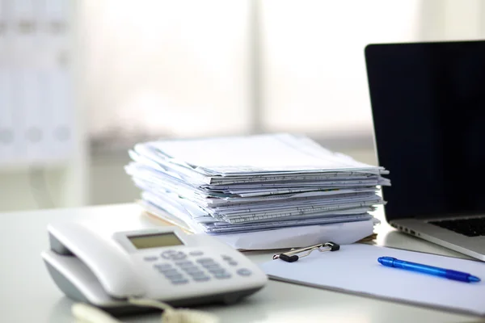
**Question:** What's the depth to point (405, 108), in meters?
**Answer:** 1.535

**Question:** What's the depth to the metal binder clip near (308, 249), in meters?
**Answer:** 1.350

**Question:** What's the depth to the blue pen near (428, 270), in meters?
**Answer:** 1.245

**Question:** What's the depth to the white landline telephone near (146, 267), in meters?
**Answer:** 1.140

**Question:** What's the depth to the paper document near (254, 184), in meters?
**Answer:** 1.384

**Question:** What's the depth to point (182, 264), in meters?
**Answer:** 1.159

